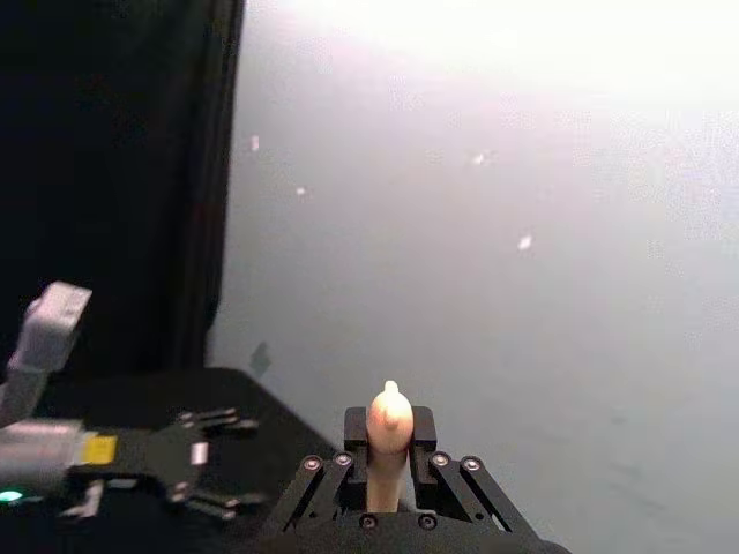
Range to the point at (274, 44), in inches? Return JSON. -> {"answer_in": 33.4}
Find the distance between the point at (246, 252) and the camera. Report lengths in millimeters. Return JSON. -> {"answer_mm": 909}
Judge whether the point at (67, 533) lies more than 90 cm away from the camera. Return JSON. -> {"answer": false}
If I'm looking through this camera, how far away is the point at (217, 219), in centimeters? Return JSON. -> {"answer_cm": 96.3}
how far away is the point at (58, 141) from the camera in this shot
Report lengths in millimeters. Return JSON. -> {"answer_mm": 818}
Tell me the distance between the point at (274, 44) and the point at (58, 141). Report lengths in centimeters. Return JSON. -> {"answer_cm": 43.2}
